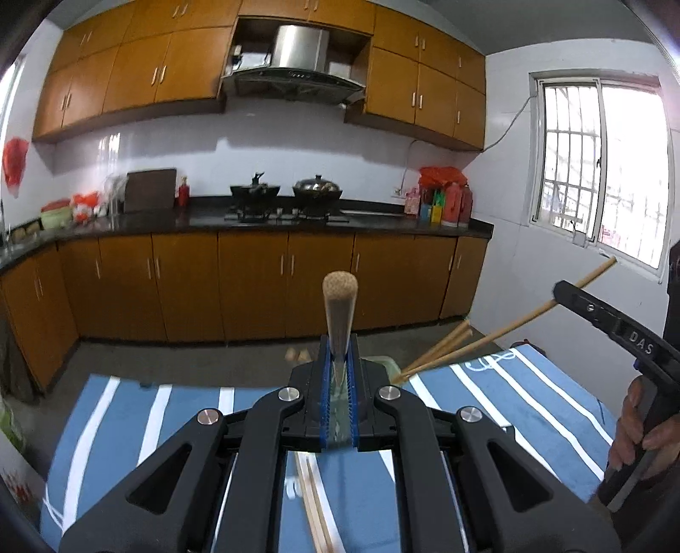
How far into the scene is the spot at (x=503, y=141), counting from the camera? Answer in a sentence. Answer: That's 1.58 m.
If I'm looking through this camera, how far away is the spot at (x=520, y=178)? Tell me briefly. Answer: Close to 1.51 m.
what is the distance from camera to the spot at (x=520, y=198) minus the distance to the spot at (x=140, y=423)
Tell me briefly. Answer: Close to 1.23 m.
